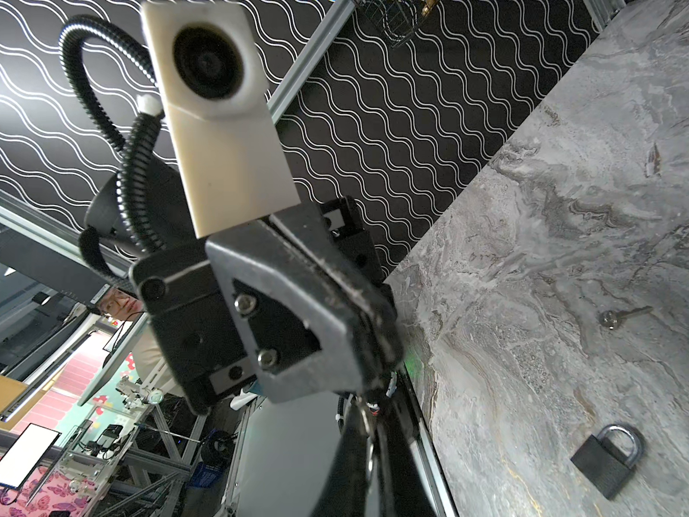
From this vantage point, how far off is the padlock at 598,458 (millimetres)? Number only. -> 235
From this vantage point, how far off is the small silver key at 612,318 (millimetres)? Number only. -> 286
